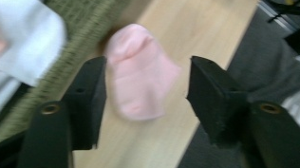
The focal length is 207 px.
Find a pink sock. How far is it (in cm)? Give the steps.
Position in the image: (140, 71)
Edge pixels: (138, 25), (150, 119)
Size in the image = √((150 - 138)² + (119 - 25)²) = 95 px
True size ≈ 12.0 cm
Depth = focal length · true size / size in the image = 207 · 12.0 / 95 = 26.1 cm
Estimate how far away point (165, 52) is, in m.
0.281
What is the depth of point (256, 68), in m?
0.407
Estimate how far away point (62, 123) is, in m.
0.061
